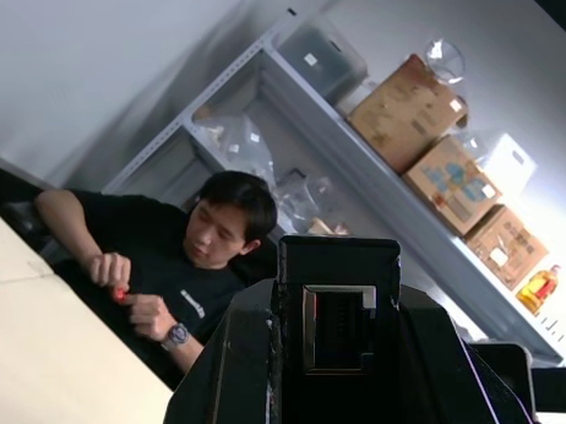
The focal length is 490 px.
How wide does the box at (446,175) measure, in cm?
19 centimeters
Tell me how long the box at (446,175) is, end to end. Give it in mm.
270 millimeters
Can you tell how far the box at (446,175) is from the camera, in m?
1.48 meters
